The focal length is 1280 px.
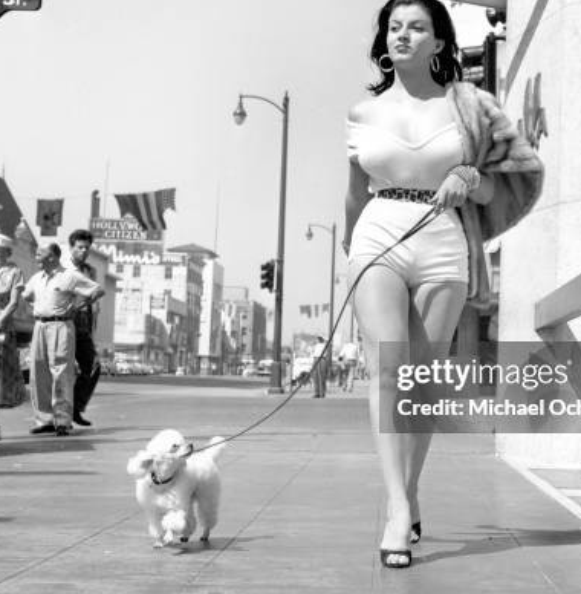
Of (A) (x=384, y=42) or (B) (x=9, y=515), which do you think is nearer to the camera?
(A) (x=384, y=42)

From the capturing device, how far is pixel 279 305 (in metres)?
38.7

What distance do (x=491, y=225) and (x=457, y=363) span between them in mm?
559

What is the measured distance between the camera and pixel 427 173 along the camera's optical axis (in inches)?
186

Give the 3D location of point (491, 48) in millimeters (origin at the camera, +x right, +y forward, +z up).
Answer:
(3621, 22731, 4470)

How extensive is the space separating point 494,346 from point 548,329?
84 centimetres

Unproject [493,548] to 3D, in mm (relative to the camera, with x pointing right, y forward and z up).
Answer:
(804, 5108, -996)

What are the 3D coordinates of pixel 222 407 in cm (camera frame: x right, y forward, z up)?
(-100, 1895, -163)

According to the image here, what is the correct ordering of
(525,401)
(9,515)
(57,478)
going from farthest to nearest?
1. (525,401)
2. (57,478)
3. (9,515)

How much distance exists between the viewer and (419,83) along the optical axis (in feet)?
16.1

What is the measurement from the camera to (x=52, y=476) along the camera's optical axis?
7.96 meters

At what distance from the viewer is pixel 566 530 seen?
18.9ft

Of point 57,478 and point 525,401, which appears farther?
point 525,401

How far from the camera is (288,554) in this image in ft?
16.0

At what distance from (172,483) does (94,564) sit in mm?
474

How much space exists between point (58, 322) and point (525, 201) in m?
7.92

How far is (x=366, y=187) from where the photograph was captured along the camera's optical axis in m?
4.95

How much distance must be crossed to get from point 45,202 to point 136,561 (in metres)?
67.0

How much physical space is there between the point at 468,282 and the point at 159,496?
144cm

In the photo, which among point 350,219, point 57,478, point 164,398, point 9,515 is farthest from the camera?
point 164,398

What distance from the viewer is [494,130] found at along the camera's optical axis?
486 centimetres

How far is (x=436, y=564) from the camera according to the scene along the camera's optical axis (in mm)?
4680

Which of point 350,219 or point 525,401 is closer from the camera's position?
point 350,219
